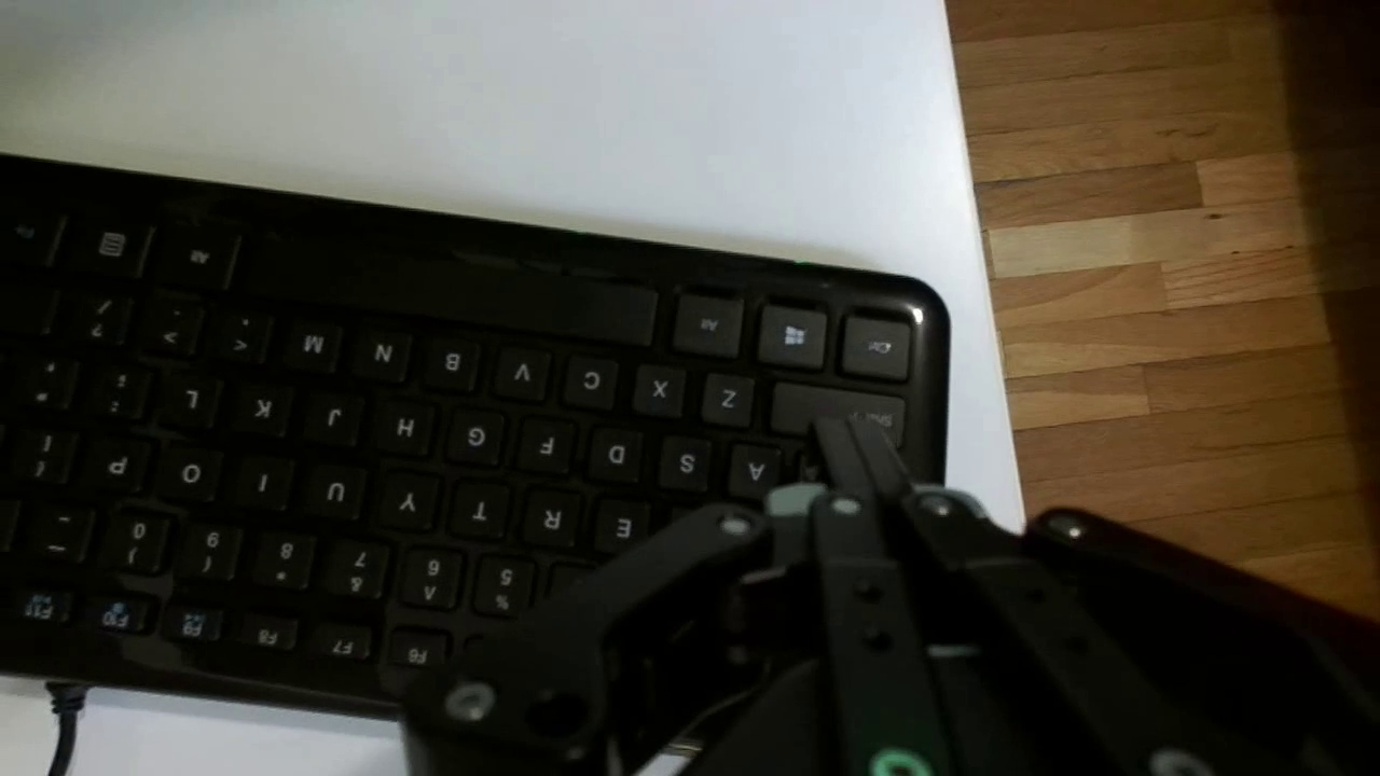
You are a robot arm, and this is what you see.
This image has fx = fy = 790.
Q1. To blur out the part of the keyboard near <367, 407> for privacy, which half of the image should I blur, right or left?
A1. left

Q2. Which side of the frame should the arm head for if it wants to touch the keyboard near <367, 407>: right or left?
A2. left

